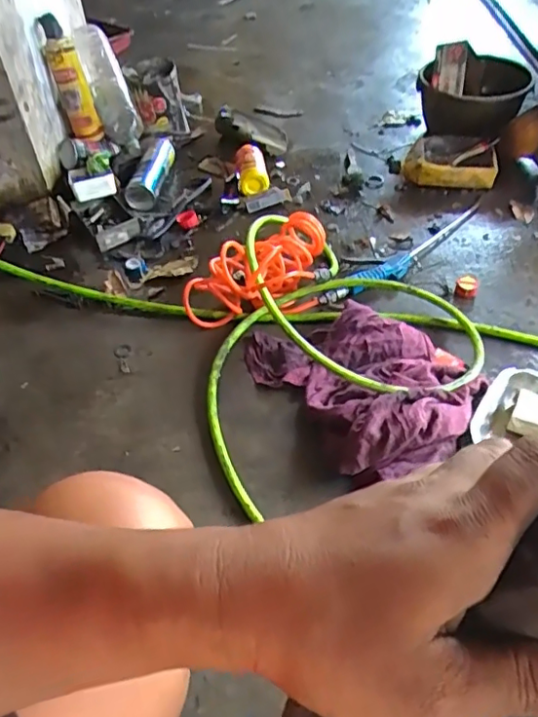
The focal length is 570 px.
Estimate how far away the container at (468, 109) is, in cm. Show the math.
Edge pixels: (416, 86), (533, 86)
True span ~ 28.7 cm
Span in the image = 533 - 416 = 117 px
Depth = focal length * true span / span in the image = 570 * 28.7 / 117 = 139.8 cm
